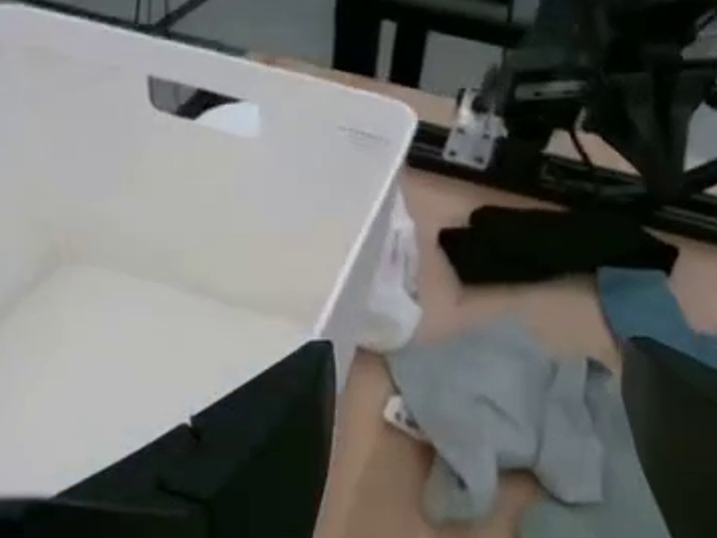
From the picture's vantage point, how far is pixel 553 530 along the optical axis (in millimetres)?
426

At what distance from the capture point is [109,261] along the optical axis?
564 millimetres

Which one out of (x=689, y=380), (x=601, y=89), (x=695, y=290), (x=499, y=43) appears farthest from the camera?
(x=499, y=43)

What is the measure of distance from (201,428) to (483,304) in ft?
1.745

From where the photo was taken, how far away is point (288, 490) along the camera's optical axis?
0.082m

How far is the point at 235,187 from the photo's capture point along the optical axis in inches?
18.82

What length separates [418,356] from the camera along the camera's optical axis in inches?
20.70

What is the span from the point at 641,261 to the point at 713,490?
23.90 inches

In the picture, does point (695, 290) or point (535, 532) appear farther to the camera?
point (695, 290)

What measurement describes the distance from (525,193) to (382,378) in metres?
0.315

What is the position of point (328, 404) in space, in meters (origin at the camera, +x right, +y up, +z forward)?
(-0.004, -0.020, 0.099)

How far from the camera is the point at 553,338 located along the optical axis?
1.855 ft

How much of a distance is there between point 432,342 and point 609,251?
0.224m

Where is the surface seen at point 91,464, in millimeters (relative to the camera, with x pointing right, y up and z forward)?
(-173, -128, 444)

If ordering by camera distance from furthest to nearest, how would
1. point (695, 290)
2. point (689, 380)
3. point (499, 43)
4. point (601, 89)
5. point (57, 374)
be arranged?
point (499, 43) > point (695, 290) > point (57, 374) > point (601, 89) > point (689, 380)

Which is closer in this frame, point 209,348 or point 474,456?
point 474,456

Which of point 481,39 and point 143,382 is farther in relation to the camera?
point 481,39

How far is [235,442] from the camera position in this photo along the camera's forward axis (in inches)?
2.80

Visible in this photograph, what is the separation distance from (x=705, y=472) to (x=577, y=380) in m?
0.397

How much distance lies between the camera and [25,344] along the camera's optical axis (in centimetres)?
50.6

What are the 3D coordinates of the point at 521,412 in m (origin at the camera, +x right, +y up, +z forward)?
(0.118, -0.104, 0.464)

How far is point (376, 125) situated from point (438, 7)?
0.645 m

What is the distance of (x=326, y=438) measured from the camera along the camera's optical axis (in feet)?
0.323
